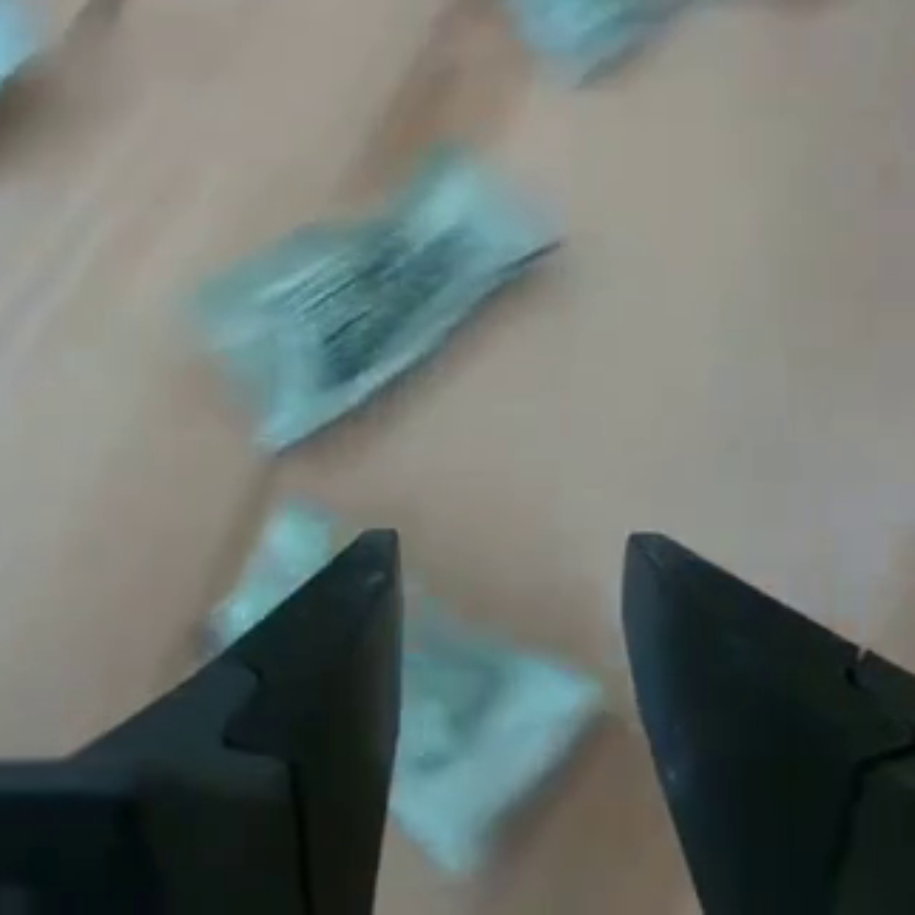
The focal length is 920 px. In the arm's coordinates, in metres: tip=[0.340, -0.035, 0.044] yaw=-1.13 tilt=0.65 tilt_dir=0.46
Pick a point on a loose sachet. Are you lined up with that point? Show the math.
Loose sachet: pixel (439, 717)
Where the gripper would land if lowered straight down: (499, 605)
Offset right in the picture ≈ -0.010 m
Offset up in the picture ≈ -0.017 m
Picture right, in the arm's axes = (cos(yaw), sin(yaw)) = (cos(-1.13), sin(-1.13)) = (0.427, -0.904)
Picture up, in the arm's axes = (-sin(yaw), cos(yaw)) = (0.904, 0.427)
Move = offset right × picture right + offset up × picture up = -0.010 × (0.427, -0.904) + (-0.017) × (0.904, 0.427) = (-0.020, 0.002) m
Target = tip + move = (0.340, -0.035) + (-0.020, 0.002) = (0.320, -0.033) m
Distance to move = √((-0.020)² + 0.002²) = 0.02010 m
Lined up (within 0.02 m)? 0.02010 ≥ 0.02, so no
